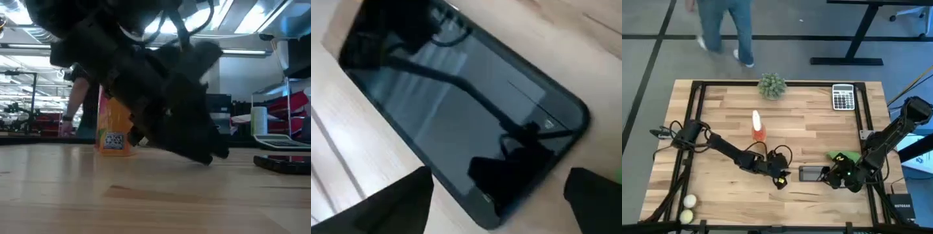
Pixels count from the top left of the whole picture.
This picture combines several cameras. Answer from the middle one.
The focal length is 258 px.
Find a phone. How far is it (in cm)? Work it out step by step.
Position in the image: (465, 109)
Opposite edges: (405, 142), (497, 40)
Size in pixels = √((497 - 405)² + (142 - 40)²) = 137 px
True size ≈ 7.6 cm
Depth = focal length · true size / size in pixels = 258 · 7.6 / 137 = 14.3 cm
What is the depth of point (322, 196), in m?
0.19
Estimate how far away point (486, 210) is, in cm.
12.7
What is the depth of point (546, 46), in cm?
11.2
